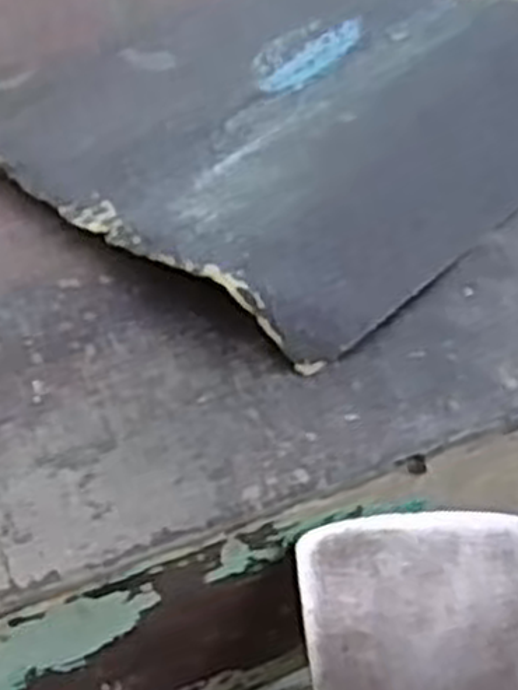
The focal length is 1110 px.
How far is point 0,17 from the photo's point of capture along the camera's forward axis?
36.0 centimetres

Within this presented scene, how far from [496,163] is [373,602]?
12.1 cm

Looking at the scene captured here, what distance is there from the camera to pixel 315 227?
0.842ft

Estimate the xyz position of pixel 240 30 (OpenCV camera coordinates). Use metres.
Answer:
(-0.005, -0.090, 0.325)

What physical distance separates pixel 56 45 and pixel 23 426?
154 mm

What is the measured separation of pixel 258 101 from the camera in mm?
305

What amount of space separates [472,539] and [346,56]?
0.486ft

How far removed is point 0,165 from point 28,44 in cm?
7.1

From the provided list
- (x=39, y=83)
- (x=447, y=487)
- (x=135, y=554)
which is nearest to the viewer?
(x=135, y=554)

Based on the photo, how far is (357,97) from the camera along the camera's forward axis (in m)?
0.297

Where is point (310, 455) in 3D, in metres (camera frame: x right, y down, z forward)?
(0.011, 0.023, 0.225)

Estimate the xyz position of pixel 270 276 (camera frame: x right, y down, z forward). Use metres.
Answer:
(0.003, -0.015, 0.245)

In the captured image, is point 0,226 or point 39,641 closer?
point 39,641

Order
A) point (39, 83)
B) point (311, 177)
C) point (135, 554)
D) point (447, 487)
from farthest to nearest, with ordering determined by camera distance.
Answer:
point (39, 83)
point (311, 177)
point (447, 487)
point (135, 554)

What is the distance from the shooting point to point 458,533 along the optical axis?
0.243 m

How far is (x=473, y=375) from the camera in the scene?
0.238 m

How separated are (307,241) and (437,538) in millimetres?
73

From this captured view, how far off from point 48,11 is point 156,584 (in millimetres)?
213

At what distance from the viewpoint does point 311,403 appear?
23.5 centimetres

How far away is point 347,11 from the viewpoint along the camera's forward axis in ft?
1.095

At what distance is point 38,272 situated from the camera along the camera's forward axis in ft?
0.885

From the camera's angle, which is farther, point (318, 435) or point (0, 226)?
point (0, 226)

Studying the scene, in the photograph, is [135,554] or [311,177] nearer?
[135,554]
